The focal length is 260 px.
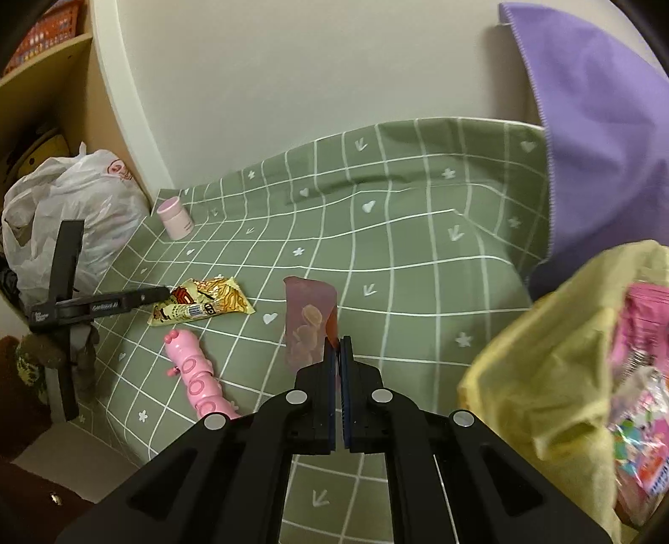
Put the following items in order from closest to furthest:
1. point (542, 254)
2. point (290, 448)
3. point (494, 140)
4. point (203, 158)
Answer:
point (290, 448) → point (494, 140) → point (542, 254) → point (203, 158)

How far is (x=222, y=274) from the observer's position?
0.315 metres

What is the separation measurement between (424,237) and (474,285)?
68 mm

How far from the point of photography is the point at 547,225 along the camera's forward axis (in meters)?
0.199

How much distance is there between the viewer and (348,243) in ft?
0.982

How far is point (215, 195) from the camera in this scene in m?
0.415

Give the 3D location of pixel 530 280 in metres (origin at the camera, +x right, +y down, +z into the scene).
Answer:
(0.209, 0.007, 0.220)

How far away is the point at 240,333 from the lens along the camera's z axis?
24.5cm

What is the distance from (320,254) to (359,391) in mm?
237

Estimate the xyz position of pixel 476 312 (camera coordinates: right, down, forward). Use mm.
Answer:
(124, 35, 200)

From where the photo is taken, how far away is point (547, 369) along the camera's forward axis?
0.305 feet

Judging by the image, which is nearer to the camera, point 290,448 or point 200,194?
point 290,448

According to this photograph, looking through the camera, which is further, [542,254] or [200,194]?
[200,194]

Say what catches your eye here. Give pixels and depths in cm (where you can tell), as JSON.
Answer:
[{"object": "purple cloth", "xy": [596, 136]}, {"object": "white plastic bag", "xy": [72, 212]}, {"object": "translucent purple wrapper", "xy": [307, 322]}, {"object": "pink cup", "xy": [176, 218], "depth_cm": 38.7}, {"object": "yellow bag", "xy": [546, 368], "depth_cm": 9.4}, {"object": "pink caterpillar toy", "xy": [193, 372], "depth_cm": 19.4}]

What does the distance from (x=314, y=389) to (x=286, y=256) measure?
0.249 metres

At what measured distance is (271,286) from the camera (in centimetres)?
28.5

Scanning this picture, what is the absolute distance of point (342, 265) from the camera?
0.288 meters

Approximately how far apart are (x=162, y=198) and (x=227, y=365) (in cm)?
38.9
